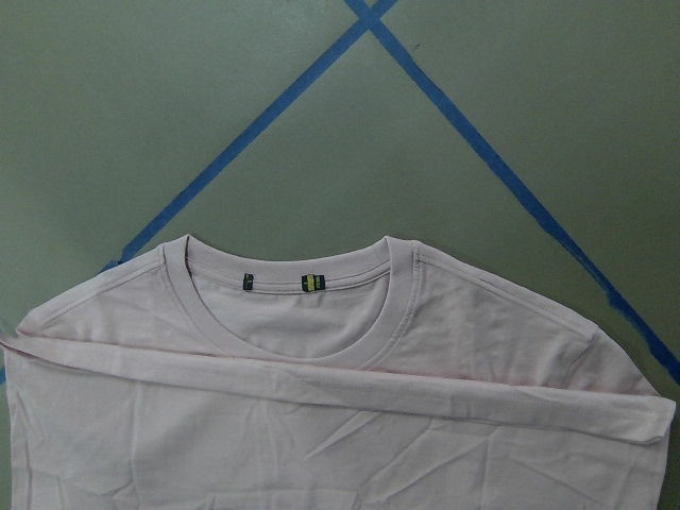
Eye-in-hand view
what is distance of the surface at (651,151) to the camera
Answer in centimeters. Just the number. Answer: 32.0
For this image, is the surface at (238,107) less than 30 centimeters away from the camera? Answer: nope
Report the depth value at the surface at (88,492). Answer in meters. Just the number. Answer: 0.405
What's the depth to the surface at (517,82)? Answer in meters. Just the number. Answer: 0.332
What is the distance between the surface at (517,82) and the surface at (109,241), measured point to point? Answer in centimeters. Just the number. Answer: 32.6
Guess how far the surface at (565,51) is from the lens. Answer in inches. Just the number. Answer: 12.8
